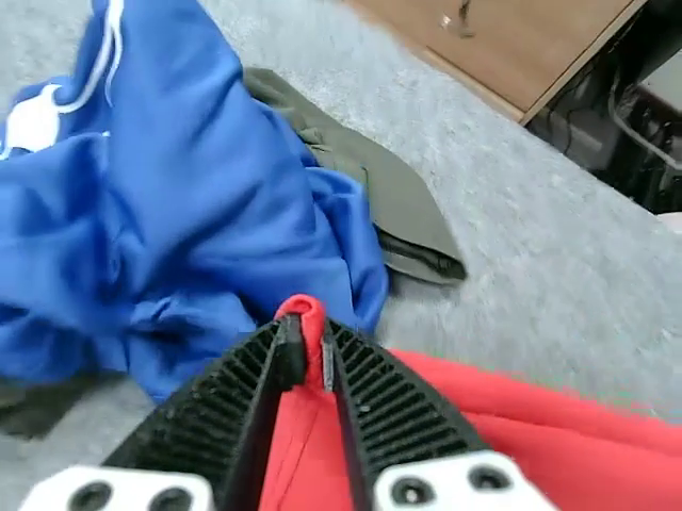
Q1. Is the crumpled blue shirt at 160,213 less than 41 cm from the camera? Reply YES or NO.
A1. YES

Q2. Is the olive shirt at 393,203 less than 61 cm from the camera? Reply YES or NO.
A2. YES

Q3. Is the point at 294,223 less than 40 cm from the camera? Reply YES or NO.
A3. YES

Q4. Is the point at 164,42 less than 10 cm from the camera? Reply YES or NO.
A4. NO

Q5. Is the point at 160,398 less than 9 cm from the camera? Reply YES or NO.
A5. NO

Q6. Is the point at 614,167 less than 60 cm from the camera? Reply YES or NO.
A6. NO

